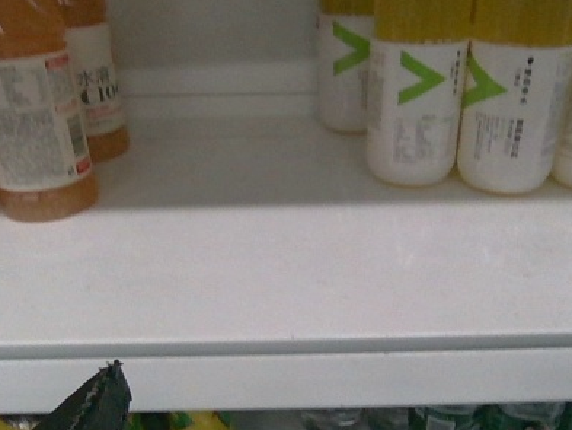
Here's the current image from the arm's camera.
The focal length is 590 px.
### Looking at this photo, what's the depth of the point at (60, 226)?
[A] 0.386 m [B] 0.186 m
[A]

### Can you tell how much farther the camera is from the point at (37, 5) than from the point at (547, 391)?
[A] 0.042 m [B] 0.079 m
[B]

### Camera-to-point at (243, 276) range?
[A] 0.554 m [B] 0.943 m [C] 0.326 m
[C]

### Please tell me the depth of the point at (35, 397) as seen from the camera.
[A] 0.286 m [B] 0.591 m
[A]

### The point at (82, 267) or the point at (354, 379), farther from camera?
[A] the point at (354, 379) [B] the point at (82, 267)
[B]

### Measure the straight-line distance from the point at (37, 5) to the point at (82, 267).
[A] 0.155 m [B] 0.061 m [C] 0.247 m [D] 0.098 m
[A]

